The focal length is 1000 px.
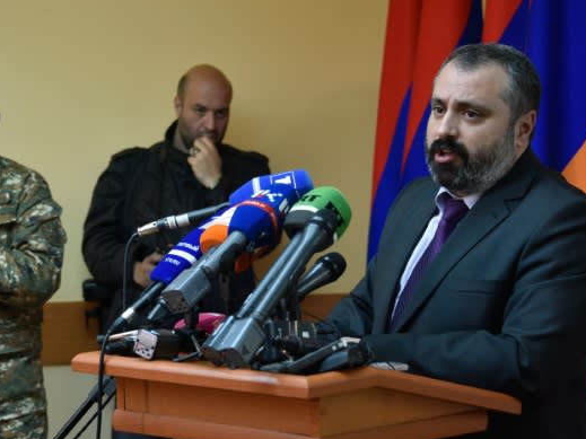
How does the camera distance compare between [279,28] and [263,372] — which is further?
[279,28]

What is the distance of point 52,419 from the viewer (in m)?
3.94

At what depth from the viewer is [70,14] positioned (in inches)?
156

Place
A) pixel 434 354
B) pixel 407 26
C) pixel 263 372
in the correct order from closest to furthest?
pixel 263 372, pixel 434 354, pixel 407 26

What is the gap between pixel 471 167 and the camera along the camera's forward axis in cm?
204

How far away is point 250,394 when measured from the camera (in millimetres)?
1456

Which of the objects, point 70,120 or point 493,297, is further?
point 70,120

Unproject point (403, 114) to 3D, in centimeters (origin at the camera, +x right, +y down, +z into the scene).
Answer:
(41, -39, 371)

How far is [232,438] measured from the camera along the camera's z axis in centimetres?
147

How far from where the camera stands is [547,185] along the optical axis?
2021mm

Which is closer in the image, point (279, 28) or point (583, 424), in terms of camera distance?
point (583, 424)

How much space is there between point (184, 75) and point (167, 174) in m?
0.40

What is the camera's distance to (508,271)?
6.28ft

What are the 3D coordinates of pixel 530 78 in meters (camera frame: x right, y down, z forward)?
(0.49, -0.29, 2.08)

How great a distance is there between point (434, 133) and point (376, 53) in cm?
244

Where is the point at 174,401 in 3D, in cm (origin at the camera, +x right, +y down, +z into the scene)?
(-18, 28, 153)

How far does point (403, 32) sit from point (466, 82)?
1813 mm

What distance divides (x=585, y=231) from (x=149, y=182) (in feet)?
6.96

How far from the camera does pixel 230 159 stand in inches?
152

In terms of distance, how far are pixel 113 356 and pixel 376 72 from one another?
308 centimetres

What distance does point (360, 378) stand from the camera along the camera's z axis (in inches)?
56.5

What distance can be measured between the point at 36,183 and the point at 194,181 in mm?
803

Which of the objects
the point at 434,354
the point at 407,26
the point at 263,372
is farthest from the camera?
the point at 407,26
